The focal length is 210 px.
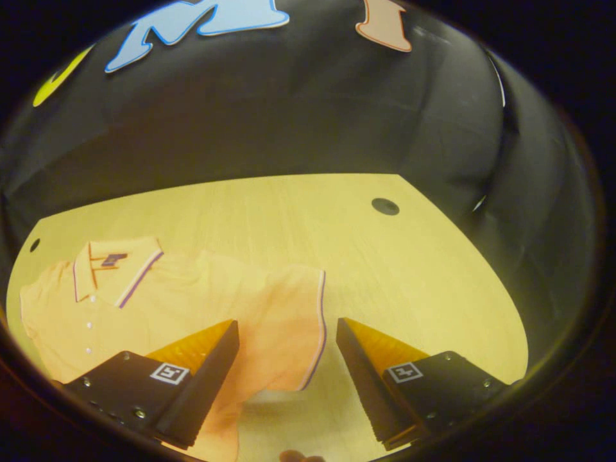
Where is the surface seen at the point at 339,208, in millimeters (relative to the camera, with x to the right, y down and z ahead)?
(55, -44, 347)

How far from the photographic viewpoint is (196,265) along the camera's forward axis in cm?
22.4

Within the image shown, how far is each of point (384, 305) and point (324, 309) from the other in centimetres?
6.8

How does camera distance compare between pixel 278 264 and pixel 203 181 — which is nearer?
pixel 278 264

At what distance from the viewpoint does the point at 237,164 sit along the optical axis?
0.386 meters

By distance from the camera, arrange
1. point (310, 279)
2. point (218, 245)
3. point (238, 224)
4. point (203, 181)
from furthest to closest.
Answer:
point (203, 181), point (238, 224), point (218, 245), point (310, 279)

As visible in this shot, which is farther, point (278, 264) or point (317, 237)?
point (317, 237)

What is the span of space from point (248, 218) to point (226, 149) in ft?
0.586

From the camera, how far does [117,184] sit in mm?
308

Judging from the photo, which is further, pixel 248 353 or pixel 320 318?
pixel 320 318

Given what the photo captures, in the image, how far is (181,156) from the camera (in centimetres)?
33.0

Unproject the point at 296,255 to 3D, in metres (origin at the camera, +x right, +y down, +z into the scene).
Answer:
(-0.014, 0.035, 0.254)

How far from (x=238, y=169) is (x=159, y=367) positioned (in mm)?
412

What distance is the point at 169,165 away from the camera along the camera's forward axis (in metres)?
0.335

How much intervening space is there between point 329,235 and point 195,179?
1.034 feet

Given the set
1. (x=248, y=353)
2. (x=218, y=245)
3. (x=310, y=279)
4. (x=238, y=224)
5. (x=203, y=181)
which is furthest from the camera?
(x=203, y=181)

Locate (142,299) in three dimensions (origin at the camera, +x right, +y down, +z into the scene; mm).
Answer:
(-189, 89, 167)

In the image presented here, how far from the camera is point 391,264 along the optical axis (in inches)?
9.90

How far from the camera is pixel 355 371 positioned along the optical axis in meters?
0.092

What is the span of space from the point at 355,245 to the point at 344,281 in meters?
0.070

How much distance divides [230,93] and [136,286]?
37.3 centimetres

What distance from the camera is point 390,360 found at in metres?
0.083

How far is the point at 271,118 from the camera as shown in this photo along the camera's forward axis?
0.327 metres
